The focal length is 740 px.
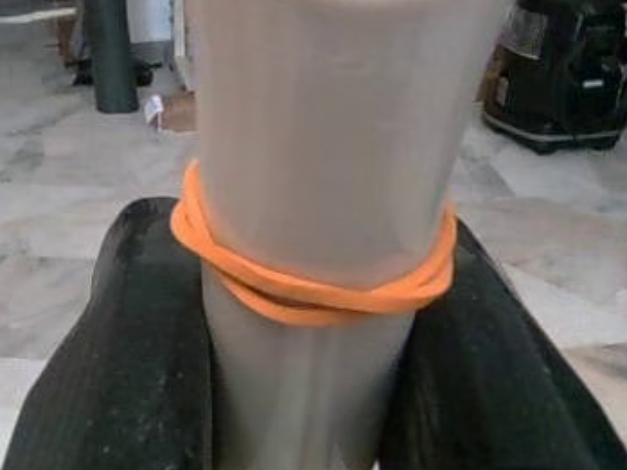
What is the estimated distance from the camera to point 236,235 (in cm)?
6.0

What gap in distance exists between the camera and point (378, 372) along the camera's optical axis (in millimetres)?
72

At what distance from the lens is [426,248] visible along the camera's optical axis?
0.209 feet

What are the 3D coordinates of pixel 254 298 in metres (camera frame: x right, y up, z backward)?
(-0.005, -0.005, -0.063)

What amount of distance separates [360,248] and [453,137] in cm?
1.2

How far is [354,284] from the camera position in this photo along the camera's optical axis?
2.42 inches

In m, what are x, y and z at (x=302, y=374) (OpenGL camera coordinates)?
(-0.001, -0.013, -0.069)

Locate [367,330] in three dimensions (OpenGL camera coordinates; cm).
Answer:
(0.5, -0.8, -6.6)

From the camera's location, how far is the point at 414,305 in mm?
63

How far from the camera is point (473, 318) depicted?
0.07m

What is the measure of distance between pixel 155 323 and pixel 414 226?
2.6cm

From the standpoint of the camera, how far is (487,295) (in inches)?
3.08

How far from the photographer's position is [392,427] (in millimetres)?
80

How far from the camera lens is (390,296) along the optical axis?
0.06 m

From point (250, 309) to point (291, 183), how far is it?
0.045 feet
